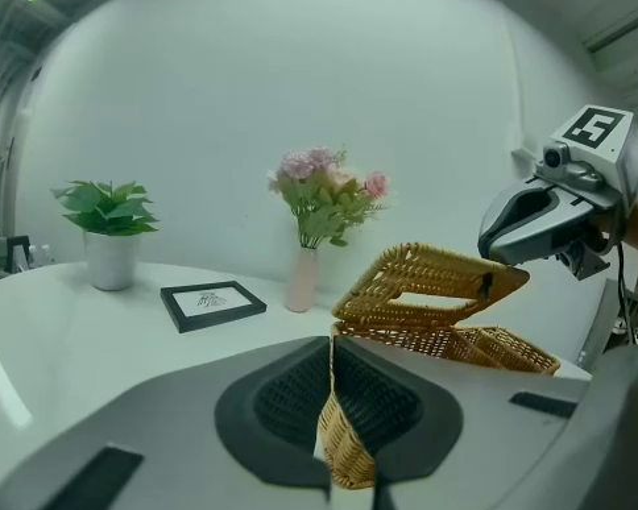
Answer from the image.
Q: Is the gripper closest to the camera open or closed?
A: Nearly closed, with a narrow gap.
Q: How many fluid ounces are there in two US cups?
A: There are 16 US fluid ounces in two US cups.
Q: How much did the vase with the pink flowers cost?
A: I can't tell the vase's price from the photo.
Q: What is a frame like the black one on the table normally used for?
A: It's normally used to display a picture, drawing or photo.
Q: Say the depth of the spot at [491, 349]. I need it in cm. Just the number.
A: 22.2
